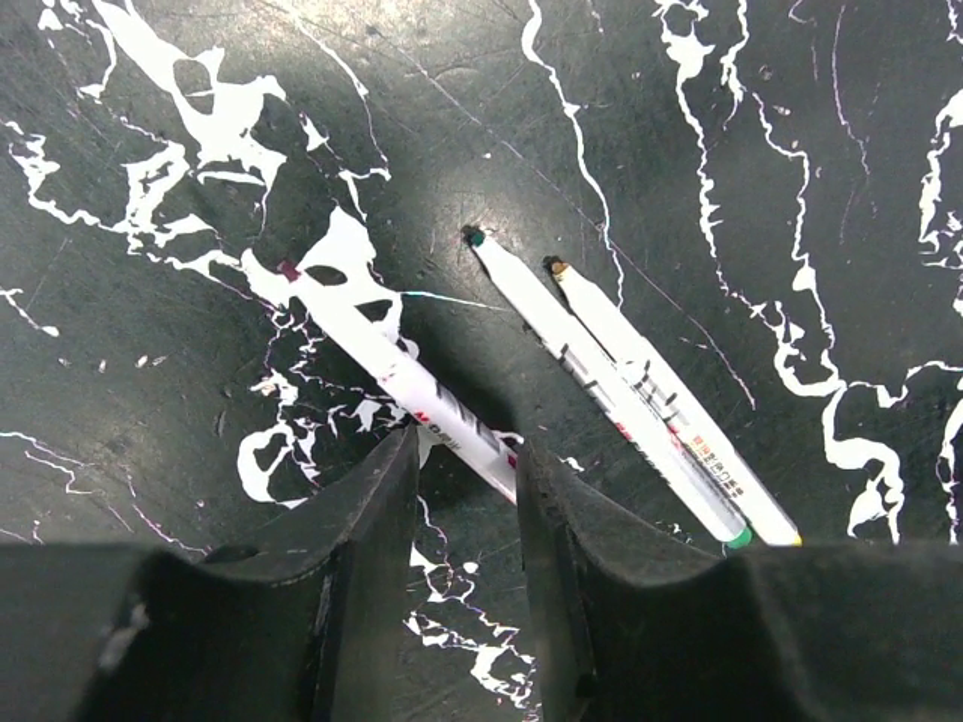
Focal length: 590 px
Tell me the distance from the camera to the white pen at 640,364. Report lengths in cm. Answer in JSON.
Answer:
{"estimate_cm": 15.1}
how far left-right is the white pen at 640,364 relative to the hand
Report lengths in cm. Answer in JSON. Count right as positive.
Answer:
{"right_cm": 4.5}
